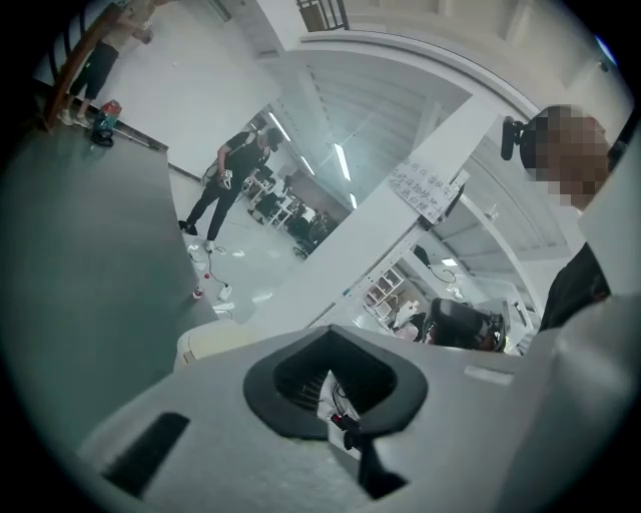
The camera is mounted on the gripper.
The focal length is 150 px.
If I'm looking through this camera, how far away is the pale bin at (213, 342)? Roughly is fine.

43 centimeters

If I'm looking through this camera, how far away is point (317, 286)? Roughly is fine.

64 centimeters

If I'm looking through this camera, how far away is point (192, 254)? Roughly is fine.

140 centimeters

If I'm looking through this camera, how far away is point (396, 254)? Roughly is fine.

65 centimeters

